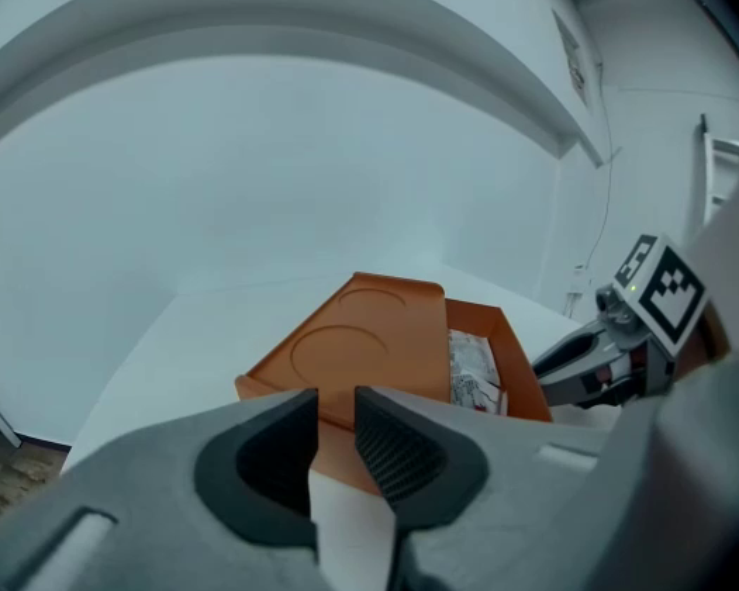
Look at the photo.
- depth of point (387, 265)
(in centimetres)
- Roughly 62.0cm
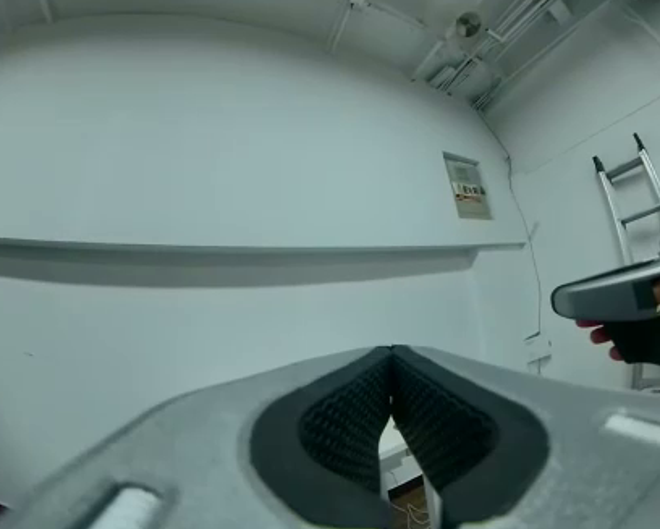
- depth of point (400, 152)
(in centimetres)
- Roughly 136.0cm
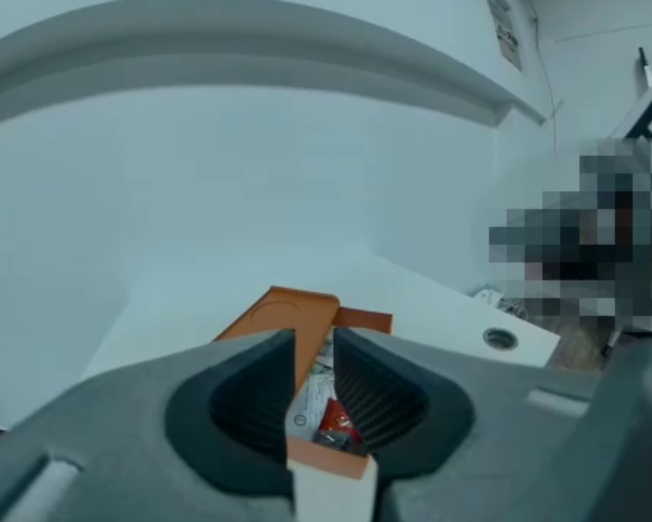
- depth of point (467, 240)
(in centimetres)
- Roughly 106.4cm
